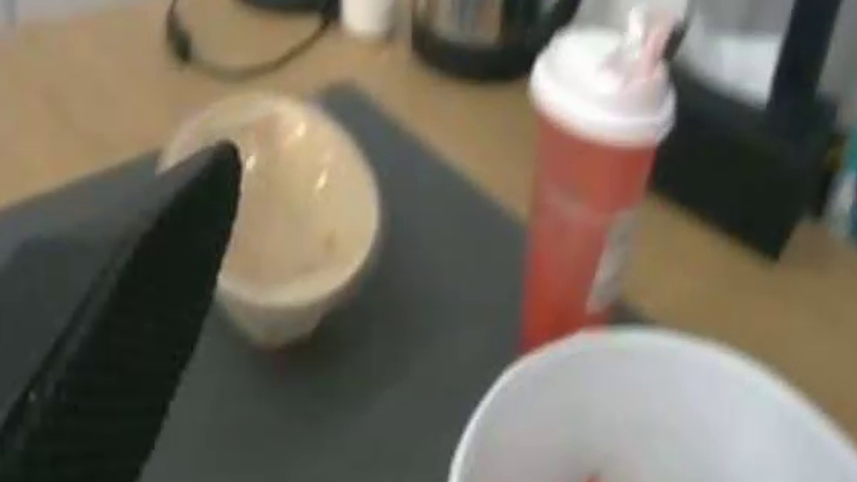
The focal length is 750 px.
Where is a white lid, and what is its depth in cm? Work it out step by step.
Position in the image: (600, 78)
Edges: (531, 95), (665, 74)
Span in the image = √((665 - 531)² + (95 - 74)²) = 136 px
True span ≈ 8.0 cm
Distance = focal length · true span / span in the image = 750 · 8.0 / 136 = 44.1 cm
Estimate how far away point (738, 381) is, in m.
0.431
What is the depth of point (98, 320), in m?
0.081
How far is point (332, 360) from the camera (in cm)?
53.0
